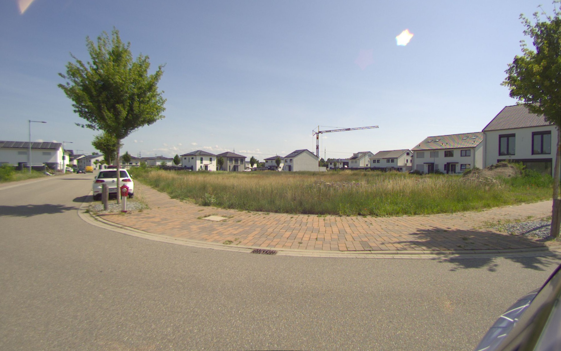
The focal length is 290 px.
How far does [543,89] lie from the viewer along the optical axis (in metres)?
7.26

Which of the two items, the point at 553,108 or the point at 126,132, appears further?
the point at 126,132

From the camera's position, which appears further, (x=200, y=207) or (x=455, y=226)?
(x=200, y=207)

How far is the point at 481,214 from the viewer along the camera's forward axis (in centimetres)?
921

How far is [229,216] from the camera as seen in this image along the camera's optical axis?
29.9ft

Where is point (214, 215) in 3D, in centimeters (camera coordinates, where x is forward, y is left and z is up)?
(929, 200, -134)

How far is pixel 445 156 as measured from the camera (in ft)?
210

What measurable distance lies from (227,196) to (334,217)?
15.0ft

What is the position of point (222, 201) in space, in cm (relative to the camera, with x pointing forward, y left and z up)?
(1131, 211, -110)

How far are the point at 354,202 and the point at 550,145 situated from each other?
36657 millimetres

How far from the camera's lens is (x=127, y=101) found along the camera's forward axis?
1119 cm

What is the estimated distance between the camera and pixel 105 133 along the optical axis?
1103 centimetres

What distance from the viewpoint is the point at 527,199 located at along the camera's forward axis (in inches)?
510

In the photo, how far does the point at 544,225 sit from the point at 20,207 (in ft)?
55.6

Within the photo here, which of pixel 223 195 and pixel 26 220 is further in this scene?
pixel 223 195

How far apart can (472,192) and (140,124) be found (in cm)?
1387

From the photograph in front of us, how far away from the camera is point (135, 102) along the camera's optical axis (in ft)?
34.9

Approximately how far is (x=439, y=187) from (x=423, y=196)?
4.29 metres

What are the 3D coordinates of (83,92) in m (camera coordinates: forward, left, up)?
(10.63, 7.09, 2.80)

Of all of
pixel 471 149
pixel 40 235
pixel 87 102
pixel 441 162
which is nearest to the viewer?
pixel 40 235

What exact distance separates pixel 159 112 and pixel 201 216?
600cm

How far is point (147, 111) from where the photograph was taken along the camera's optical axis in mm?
11351

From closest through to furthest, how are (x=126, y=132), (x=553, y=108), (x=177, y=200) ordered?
(x=553, y=108) → (x=126, y=132) → (x=177, y=200)
